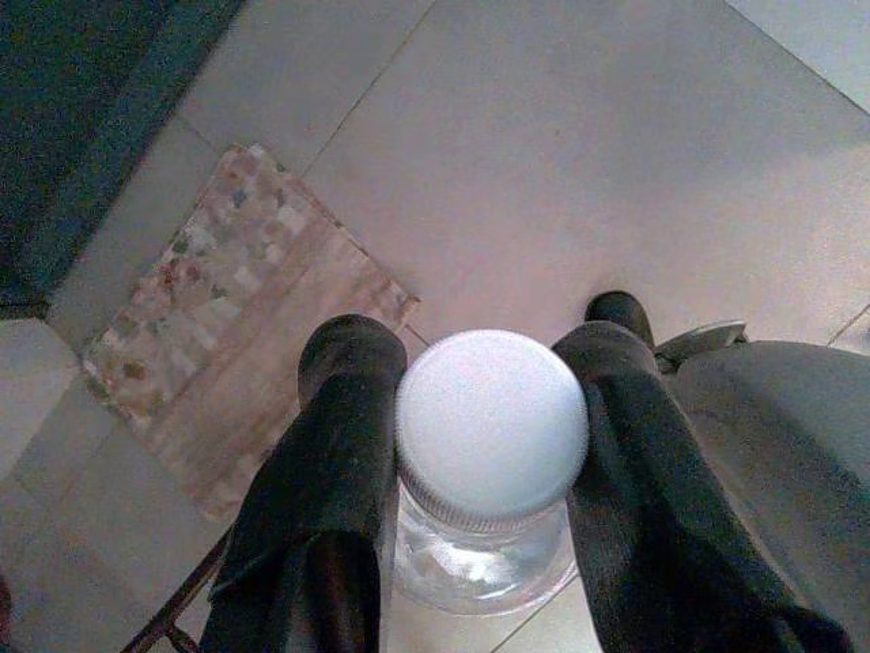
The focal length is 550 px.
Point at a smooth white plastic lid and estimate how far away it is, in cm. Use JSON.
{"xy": [491, 411], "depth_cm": 7.8}
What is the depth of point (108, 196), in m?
0.712
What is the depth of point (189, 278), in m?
0.715
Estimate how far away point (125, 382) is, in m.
0.753
